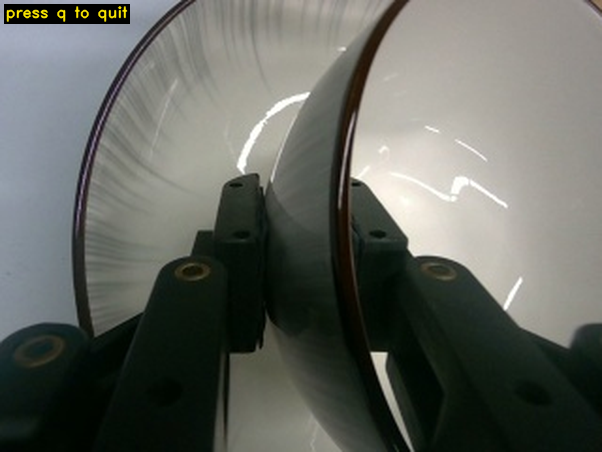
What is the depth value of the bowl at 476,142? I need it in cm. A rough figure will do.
13 centimeters
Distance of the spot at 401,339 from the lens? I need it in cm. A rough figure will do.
7 centimeters
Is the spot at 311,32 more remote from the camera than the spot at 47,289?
yep
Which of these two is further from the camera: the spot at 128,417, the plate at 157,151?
the plate at 157,151
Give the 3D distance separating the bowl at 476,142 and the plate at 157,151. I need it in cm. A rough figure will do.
10 centimeters
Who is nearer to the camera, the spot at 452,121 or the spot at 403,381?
the spot at 403,381
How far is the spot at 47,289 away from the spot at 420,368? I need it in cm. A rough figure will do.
9 centimeters
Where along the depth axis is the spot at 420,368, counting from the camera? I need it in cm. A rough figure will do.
7 centimeters
